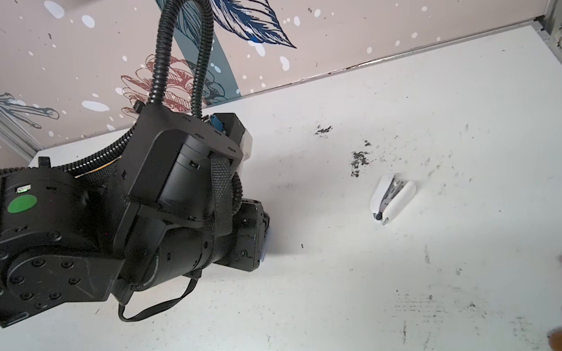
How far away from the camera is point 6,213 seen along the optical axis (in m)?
0.16

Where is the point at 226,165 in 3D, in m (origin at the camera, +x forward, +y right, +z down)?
(0.207, -0.037, -0.006)

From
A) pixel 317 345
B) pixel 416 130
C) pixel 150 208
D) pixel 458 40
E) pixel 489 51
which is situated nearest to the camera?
pixel 150 208

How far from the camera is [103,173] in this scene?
0.21m

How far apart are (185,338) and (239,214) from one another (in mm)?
178

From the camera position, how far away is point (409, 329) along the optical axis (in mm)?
297

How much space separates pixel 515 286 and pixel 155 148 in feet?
1.12

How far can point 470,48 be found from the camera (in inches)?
20.84

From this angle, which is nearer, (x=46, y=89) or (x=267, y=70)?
(x=267, y=70)

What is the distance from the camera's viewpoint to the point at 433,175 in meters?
0.40

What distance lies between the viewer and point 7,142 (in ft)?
2.63

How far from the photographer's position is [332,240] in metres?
0.39

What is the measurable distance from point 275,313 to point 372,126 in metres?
0.30

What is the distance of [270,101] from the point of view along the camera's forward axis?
2.015 ft

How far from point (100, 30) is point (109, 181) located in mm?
558

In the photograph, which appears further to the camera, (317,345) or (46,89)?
(46,89)

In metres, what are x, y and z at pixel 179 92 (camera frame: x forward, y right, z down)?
(0.711, -0.232, -0.173)

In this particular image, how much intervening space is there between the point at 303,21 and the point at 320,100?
0.14 m

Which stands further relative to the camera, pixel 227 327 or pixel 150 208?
pixel 227 327

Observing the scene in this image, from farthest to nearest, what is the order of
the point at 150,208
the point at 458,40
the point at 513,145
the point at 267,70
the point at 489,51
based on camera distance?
the point at 267,70, the point at 458,40, the point at 489,51, the point at 513,145, the point at 150,208

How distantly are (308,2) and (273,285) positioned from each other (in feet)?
1.50

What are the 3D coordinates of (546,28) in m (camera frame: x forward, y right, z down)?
(0.544, 0.436, -0.223)

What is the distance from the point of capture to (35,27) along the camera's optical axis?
635mm
